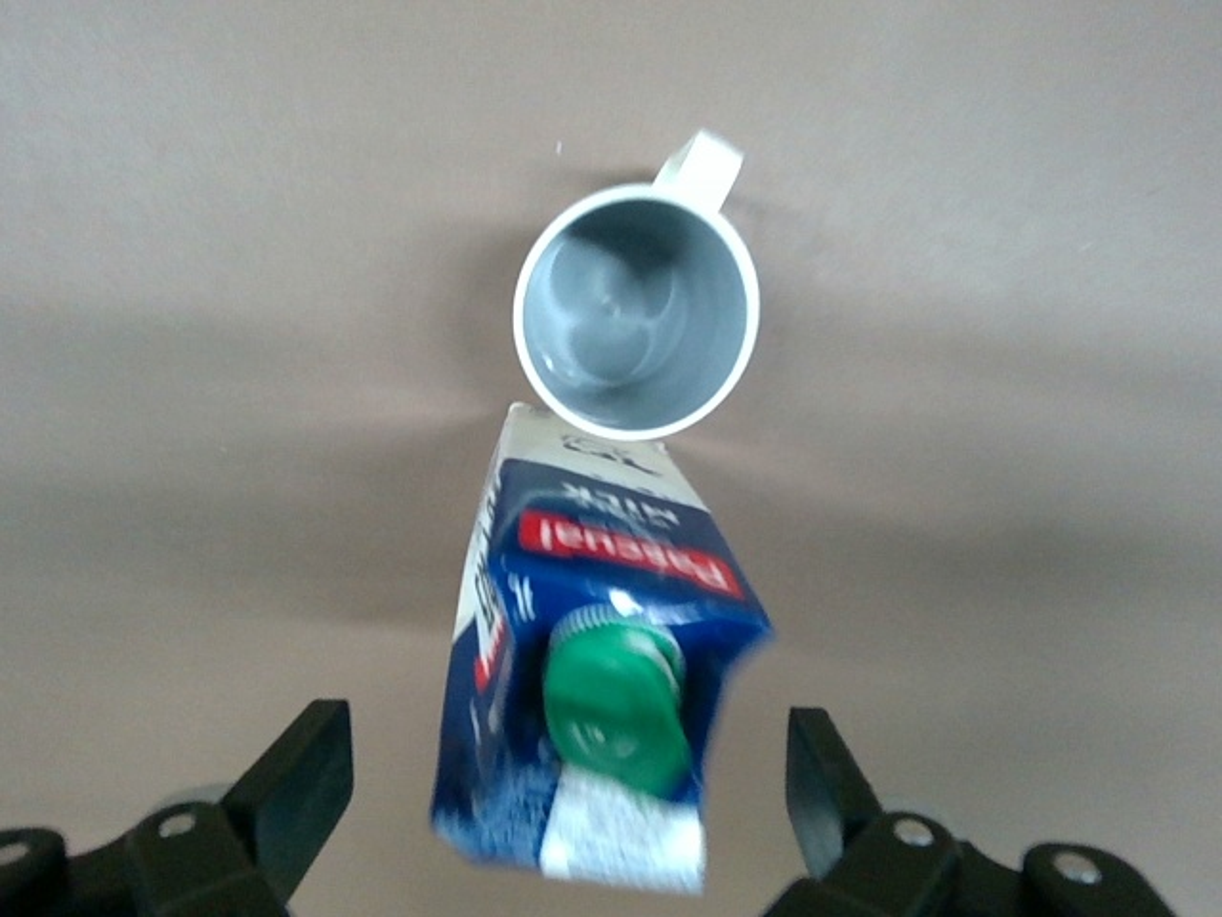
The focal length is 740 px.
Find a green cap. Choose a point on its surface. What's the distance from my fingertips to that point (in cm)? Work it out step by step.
Where the fingertips would meet: pixel (570, 746), depth ≈ 16.4 cm
Green cap: pixel (615, 703), depth ≈ 15.0 cm
Ahead = object depth − fingertip depth = 15.0 − 16.4 = -1.4 cm
Right of the fingertips ≈ 1.0 cm
Down from the fingertips ≈ -1.4 cm
Total distance = √(ahead² + right² + down²) = √((-1.4)² + 1.0² + (-1.4)²) = 2.2 cm
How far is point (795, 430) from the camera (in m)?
0.358
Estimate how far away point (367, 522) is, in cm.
34.9
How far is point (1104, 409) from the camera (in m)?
0.373
